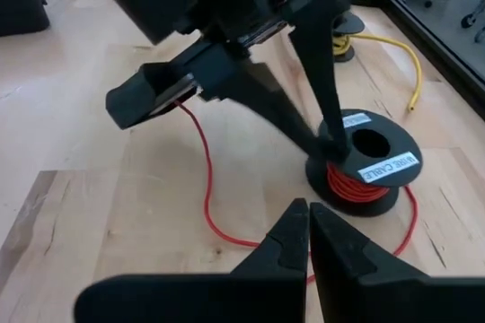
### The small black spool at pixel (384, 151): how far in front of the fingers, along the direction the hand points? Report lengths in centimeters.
8.1 cm

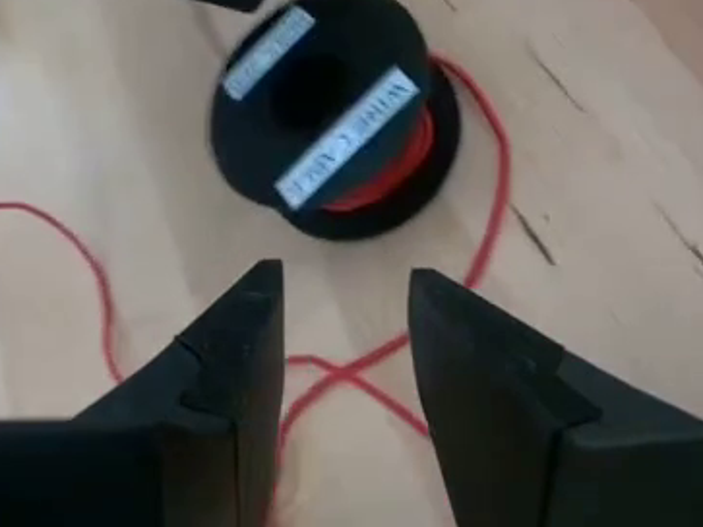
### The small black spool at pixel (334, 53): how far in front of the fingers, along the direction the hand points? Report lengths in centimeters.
7.9 cm

